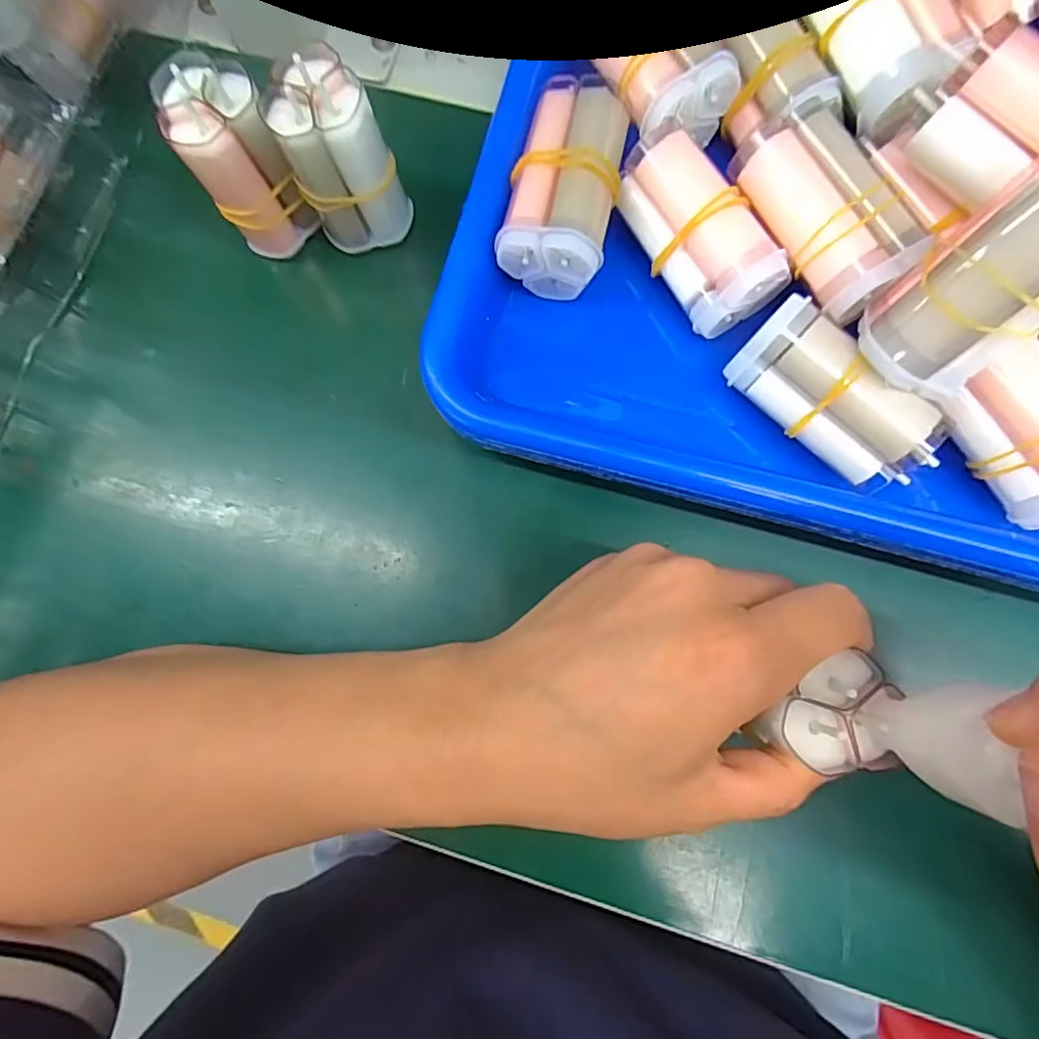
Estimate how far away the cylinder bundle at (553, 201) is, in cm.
20.3
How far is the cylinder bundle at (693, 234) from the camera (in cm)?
19.9
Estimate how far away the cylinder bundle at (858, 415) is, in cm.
19.2
